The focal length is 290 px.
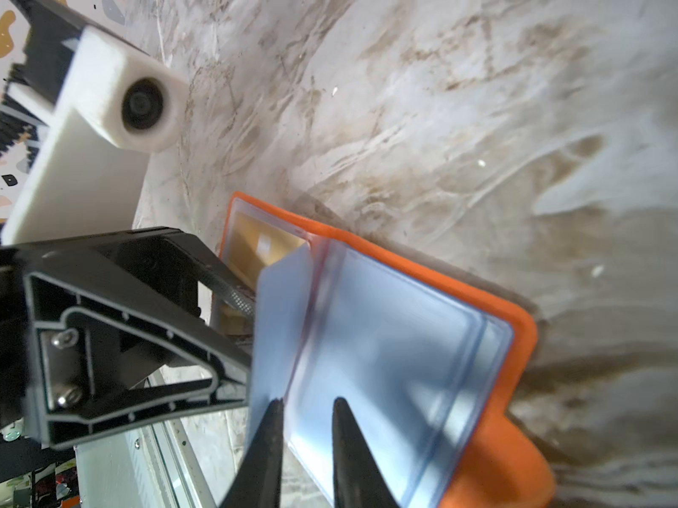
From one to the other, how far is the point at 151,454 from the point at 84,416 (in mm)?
263

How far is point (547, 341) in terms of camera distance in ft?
0.28

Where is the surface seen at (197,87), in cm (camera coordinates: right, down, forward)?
(-12.3, -13.5, 23.3)

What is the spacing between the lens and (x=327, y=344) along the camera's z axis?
0.12 metres

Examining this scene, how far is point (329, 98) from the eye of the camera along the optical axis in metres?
0.14

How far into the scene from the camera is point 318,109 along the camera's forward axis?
14.1 centimetres

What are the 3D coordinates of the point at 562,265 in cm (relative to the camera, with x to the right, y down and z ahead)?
(5.9, 0.3, 8.3)

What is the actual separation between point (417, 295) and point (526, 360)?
33 mm

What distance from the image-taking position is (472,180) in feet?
0.32

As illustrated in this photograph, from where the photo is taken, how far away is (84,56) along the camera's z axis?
84mm

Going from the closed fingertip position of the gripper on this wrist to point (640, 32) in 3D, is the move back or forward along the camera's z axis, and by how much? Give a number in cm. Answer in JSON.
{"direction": "back", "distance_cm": 1.8}

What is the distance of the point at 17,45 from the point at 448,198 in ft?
2.19

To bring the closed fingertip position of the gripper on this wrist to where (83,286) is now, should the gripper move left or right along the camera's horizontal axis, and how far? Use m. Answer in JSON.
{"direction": "left", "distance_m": 0.069}

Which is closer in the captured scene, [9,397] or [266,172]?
[9,397]

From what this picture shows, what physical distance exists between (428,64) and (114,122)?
0.11 metres

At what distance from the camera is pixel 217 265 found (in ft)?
0.44

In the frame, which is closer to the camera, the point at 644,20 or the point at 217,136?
the point at 644,20

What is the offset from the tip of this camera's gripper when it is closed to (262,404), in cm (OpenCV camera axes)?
(-1.5, -0.1, 0.2)

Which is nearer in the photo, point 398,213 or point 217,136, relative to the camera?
point 398,213

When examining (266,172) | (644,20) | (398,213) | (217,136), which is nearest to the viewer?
(644,20)

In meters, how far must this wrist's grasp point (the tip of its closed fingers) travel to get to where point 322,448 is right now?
0.05

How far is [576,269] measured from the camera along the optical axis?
0.269 ft

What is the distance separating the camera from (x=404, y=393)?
0.345ft

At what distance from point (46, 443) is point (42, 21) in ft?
0.44

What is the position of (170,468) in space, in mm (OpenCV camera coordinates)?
(-156, 186, 250)

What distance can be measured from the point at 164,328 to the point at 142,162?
78mm

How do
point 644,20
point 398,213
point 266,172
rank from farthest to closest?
point 266,172 > point 398,213 > point 644,20
